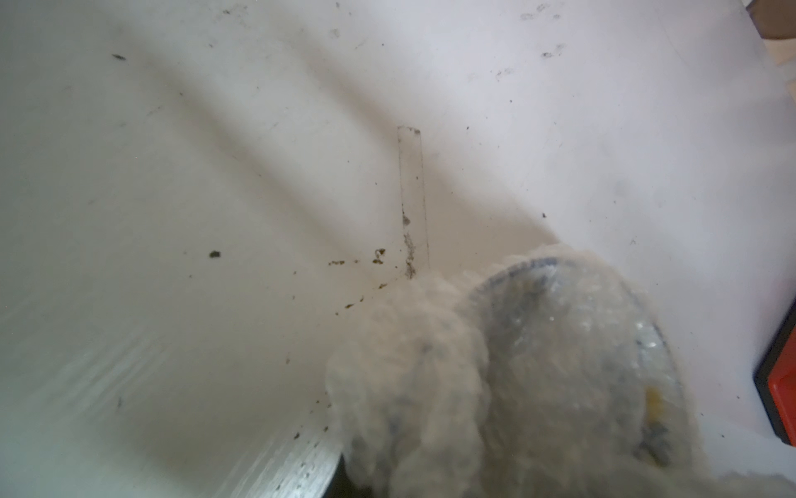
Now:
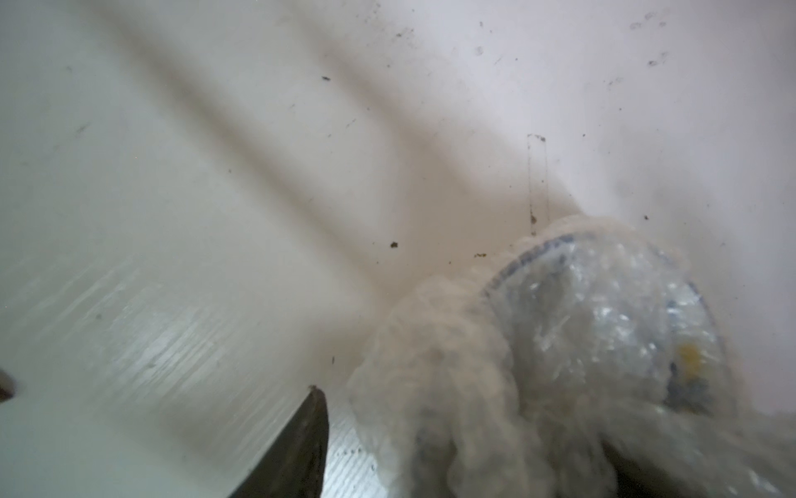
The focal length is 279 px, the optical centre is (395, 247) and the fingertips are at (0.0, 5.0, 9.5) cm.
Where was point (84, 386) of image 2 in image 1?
out of view
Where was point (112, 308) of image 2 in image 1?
out of view
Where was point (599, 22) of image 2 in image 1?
[484, 9]
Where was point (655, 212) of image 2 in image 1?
[556, 209]
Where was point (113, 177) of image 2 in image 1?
out of view
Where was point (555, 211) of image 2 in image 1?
[435, 212]
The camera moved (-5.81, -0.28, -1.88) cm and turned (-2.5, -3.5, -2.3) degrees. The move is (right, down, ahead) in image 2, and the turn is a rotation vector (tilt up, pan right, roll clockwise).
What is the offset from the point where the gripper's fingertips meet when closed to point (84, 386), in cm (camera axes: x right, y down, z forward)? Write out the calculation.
Same point in image 1: out of view, so can't triangulate
Depth by eye ≈ 8.9 cm
Right of the camera ≈ -10.0 cm
Down from the camera ≈ 4.2 cm
From the fingertips = (right, down, depth) - fingertips = (-10.0, 4.2, 8.9) - (0.0, 5.0, 9.5) = (-10.0, -0.8, -0.6) cm
Between the fingers? no
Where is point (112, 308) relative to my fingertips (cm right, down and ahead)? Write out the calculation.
Same point in image 1: out of view, so can't triangulate
Depth by eye ≈ 9.2 cm
Right of the camera = (x - centre x) · depth / focal length = (112 - 395) · 9.2 / 279 = -9.3 cm
Down from the camera = (y - centre y) · depth / focal length = (308 - 247) · 9.2 / 279 = 2.0 cm
From the fingertips = (right, down, depth) - fingertips = (-9.3, 2.0, 9.2) - (0.0, 5.0, 9.5) = (-9.3, -3.0, -0.3) cm
Between the fingers? no
